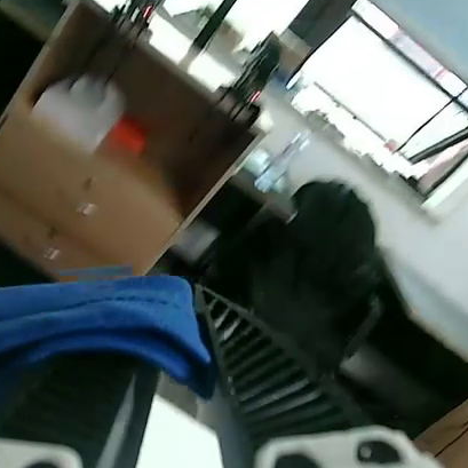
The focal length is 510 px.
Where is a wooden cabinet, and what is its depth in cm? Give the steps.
Pixel: (103, 187)
Endpoints: (14, 95), (186, 226)
Span in the image = √((186 − 14)² + (226 − 95)²) = 216 px
True span ≈ 67.1 cm
Distance from the camera = focal length × true span ÷ span in the image = 510 × 67.1 ÷ 216 = 158.4 cm
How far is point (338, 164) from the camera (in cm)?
258.2
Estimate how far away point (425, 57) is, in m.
2.37
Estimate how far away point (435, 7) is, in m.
2.29
